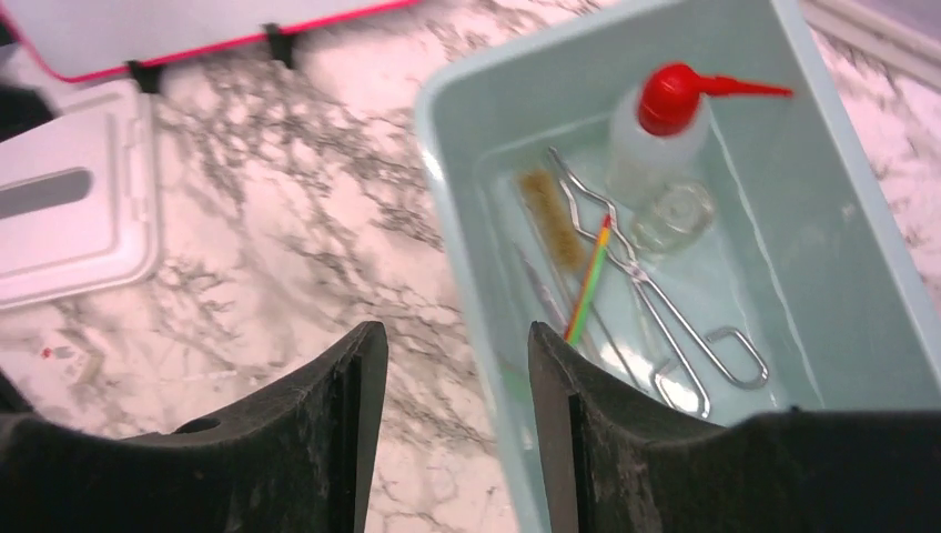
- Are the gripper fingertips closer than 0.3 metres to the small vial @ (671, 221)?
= yes
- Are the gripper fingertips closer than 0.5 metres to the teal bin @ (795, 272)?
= yes
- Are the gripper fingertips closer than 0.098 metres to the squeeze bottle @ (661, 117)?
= no
